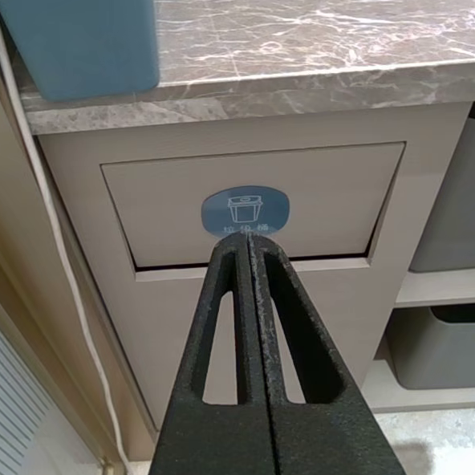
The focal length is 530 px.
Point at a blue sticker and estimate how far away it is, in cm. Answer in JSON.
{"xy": [245, 207], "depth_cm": 59.3}
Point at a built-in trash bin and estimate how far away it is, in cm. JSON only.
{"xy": [463, 345], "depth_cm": 92.9}
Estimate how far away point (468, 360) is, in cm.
98.1
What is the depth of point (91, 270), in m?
0.667
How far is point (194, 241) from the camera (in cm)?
64.5
